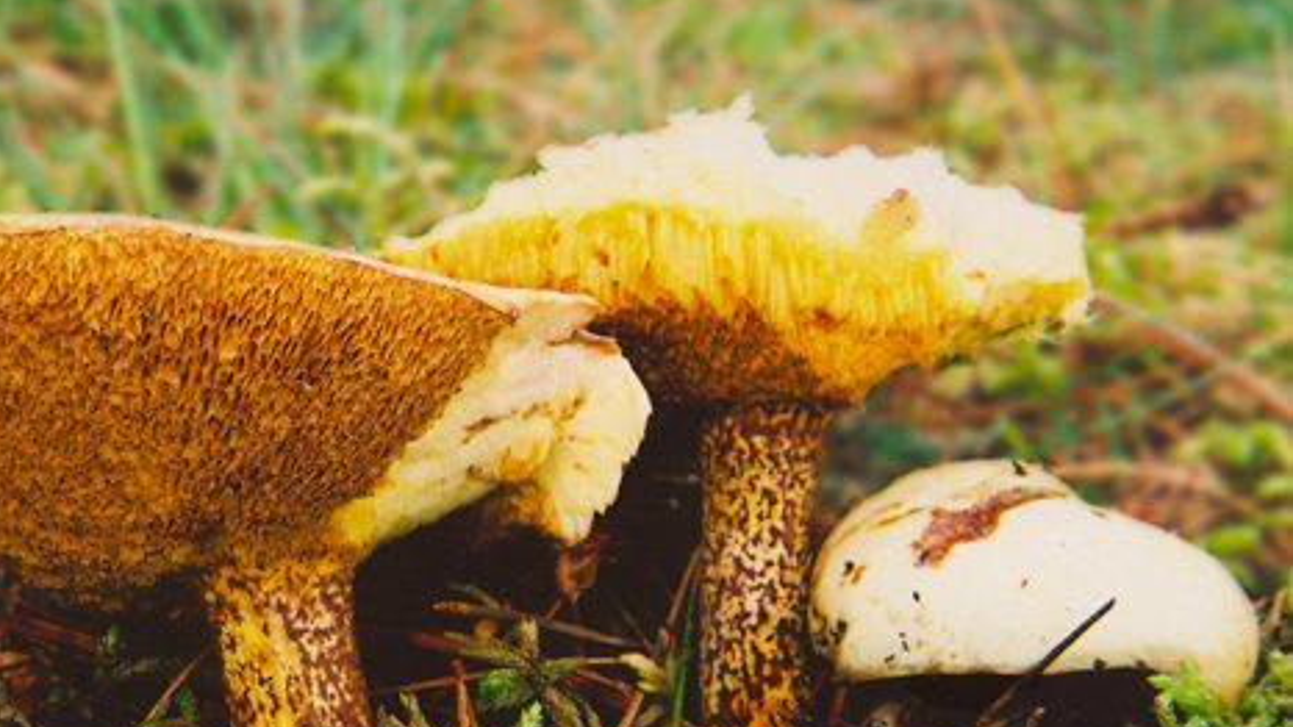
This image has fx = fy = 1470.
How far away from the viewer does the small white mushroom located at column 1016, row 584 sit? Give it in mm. 170 mm.
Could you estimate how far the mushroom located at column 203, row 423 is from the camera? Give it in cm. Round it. 16 cm.
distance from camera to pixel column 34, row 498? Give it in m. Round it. 0.17 m.
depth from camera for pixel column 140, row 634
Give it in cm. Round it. 20 cm.
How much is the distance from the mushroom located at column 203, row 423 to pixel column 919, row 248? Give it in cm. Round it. 8 cm.
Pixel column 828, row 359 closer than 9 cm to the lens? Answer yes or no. No.
